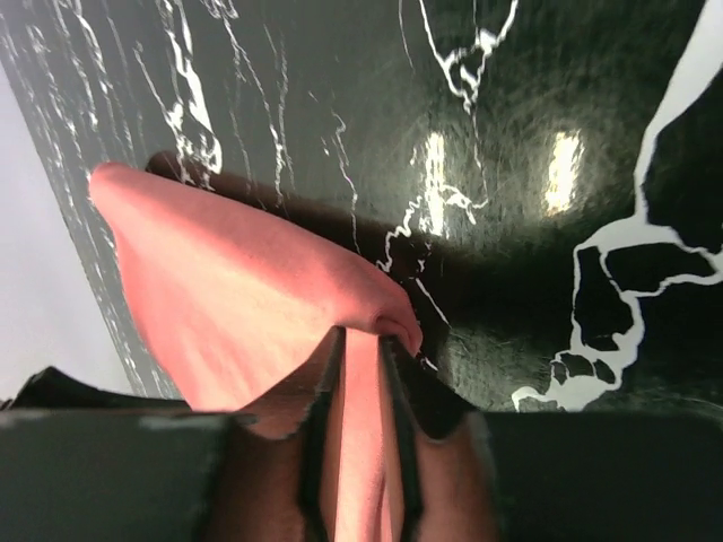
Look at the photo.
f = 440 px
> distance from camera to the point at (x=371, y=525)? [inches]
6.7
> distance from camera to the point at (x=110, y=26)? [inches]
9.9
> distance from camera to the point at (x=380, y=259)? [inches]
6.1
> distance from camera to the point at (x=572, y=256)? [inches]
4.1
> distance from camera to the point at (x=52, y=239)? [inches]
26.3
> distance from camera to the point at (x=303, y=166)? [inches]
6.6
